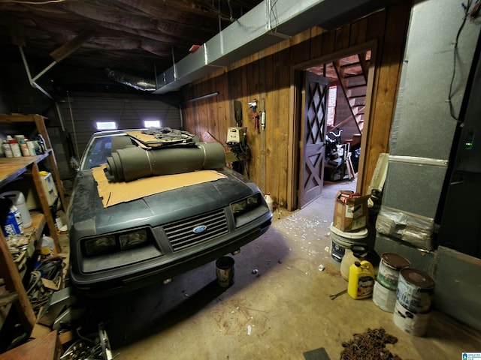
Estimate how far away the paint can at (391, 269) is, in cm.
161.4
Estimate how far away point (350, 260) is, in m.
1.910
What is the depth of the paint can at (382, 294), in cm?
164.9
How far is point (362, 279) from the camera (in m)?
1.744
